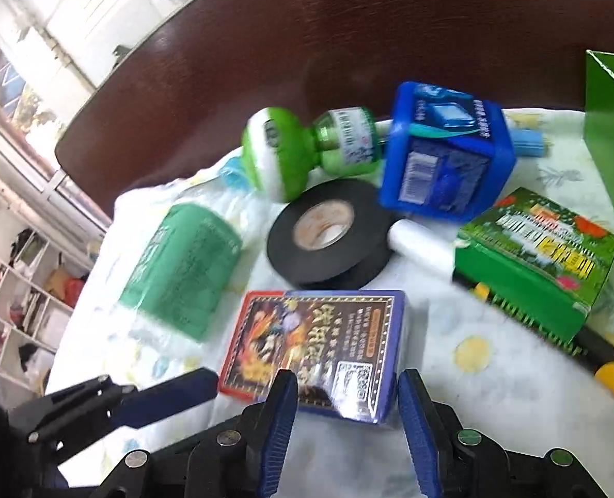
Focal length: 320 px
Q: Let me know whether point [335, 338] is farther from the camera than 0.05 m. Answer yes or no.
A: yes
